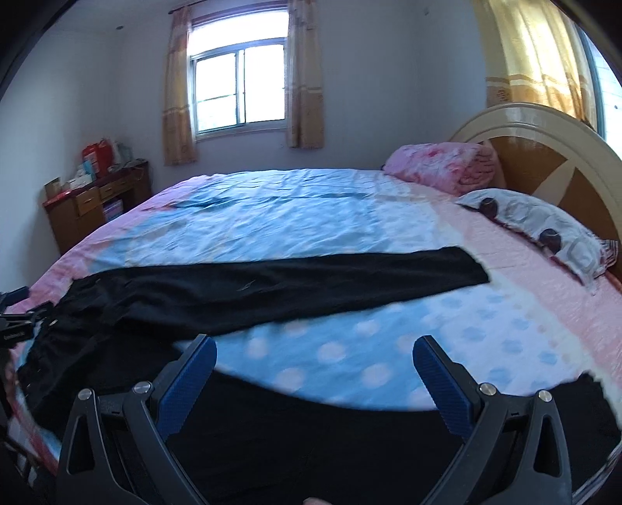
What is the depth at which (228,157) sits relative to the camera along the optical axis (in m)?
2.437

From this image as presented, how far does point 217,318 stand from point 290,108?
2.537 m

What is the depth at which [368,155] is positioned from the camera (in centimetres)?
238.9

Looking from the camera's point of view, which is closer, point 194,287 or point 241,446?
point 241,446

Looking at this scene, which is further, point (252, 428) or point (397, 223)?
point (397, 223)

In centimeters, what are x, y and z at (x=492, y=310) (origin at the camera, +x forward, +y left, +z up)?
(26.8, -25.4, -6.4)

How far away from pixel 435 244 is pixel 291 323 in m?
0.387

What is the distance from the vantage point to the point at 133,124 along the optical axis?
2.156m

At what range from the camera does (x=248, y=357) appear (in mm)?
234

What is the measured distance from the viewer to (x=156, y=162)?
2.441 metres

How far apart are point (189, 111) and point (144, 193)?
1.211 m

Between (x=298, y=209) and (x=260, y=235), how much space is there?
212mm

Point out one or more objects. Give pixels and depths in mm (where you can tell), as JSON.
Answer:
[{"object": "pink folded quilt", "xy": [443, 165], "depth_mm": 975}, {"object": "patterned pillow", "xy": [544, 233]}, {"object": "wooden desk", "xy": [93, 202]}, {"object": "headboard", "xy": [544, 155]}, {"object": "bed", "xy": [296, 206], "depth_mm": 715}]

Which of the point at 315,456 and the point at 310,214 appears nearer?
the point at 315,456

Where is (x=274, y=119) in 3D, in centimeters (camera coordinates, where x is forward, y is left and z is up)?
(232.0, 45.0, 166.4)

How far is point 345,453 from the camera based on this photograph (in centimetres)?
14.5

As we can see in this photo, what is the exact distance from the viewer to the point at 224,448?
5.74 inches

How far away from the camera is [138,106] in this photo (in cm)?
203.8
